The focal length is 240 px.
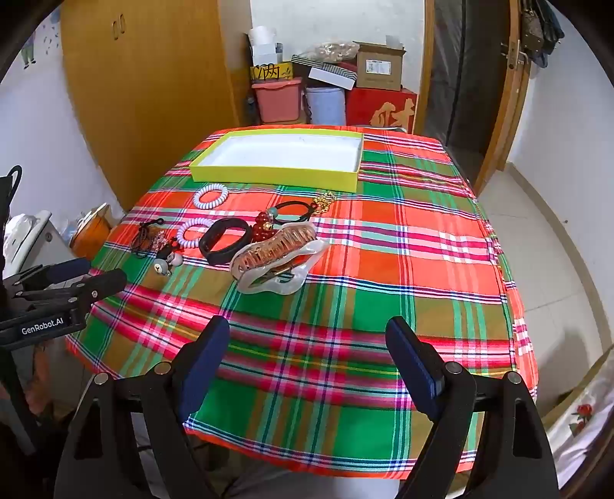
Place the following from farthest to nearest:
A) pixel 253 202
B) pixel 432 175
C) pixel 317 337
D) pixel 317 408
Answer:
pixel 432 175, pixel 253 202, pixel 317 337, pixel 317 408

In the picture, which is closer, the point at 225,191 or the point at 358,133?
the point at 225,191

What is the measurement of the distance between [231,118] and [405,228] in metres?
0.794

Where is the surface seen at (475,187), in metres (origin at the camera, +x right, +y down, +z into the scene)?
(0.948, -0.393, 1.029)

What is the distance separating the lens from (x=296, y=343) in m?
0.191

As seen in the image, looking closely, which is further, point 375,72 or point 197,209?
point 375,72

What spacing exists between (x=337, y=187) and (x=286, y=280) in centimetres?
16.1

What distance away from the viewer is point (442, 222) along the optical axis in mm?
272

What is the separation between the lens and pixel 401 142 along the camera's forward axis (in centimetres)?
42.8

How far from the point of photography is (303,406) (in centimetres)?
15.6

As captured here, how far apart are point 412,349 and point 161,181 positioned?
0.491 m

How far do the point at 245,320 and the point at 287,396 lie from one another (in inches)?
3.10

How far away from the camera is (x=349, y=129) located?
471mm

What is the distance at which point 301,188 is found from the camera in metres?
0.329

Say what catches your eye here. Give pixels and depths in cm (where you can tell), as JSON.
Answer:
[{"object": "black band", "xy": [226, 240]}, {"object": "door", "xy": [495, 96]}, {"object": "yellow-green box", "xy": [269, 172], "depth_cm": 31.9}]

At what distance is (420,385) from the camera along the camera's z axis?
70 mm

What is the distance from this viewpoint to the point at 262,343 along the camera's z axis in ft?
0.631

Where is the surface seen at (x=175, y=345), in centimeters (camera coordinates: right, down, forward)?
(-12.4, 8.3, 19.0)
